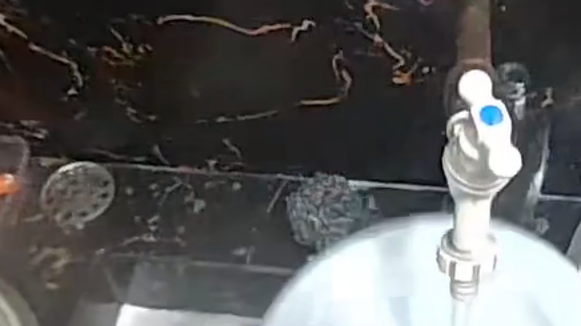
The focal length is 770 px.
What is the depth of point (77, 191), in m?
0.77
